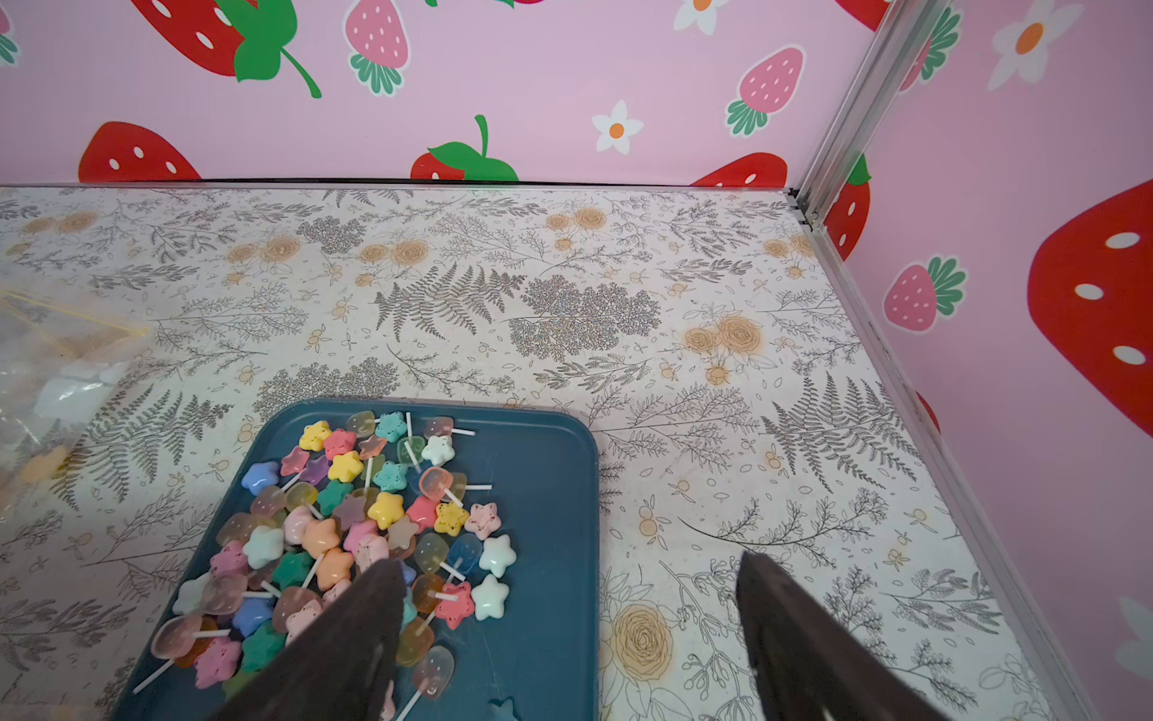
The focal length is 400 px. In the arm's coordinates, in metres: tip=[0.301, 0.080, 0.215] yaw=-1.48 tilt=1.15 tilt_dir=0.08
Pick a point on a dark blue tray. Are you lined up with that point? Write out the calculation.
Dark blue tray: at (526, 657)
Where the gripper would land if it went straight down: (567, 660)
Error right in the image: about -0.025 m
Error up in the image: about 0.001 m
Image right, in the arm's axes = (cos(yaw), sin(yaw)) = (cos(-1.48), sin(-1.48)) = (0.091, -0.996)
Image up, in the arm's axes = (-sin(yaw), cos(yaw)) = (0.996, 0.091)
Move = error right * image right + error up * image up = -0.025 * (0.091, -0.996) + 0.001 * (0.996, 0.091) = (-0.001, 0.025) m
Target = tip + move = (0.301, 0.080) + (-0.001, 0.025) = (0.300, 0.105) m
Distance to move = sqrt((-0.001)^2 + 0.025^2) = 0.025 m
Lined up (within 0.02 m)? 0.025 >= 0.02, so no
